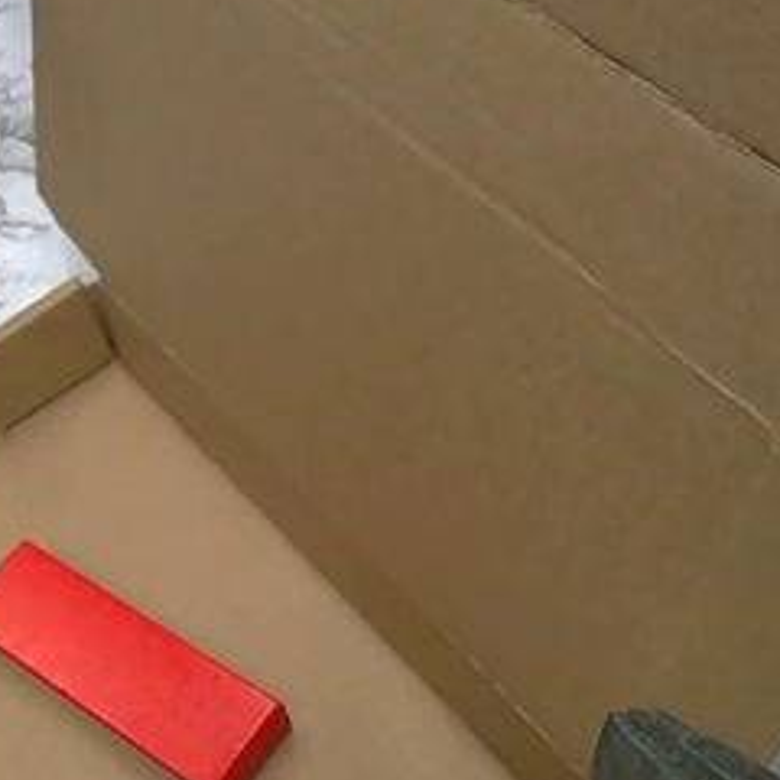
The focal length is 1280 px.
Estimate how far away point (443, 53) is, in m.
0.21
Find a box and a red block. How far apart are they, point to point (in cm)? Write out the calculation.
Box: pixel (531, 190), depth ≈ 20.6 cm
Red block: pixel (89, 645), depth ≈ 31.3 cm
Gap across the image ≈ 11.7 cm
Depth gap = 31.3 - 20.6 = 10.7 cm
Total distance = √(gap across the image² + depth gap²) = √(11.7² + 10.7²) = 15.9 cm
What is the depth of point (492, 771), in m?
0.30
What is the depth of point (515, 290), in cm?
21.8
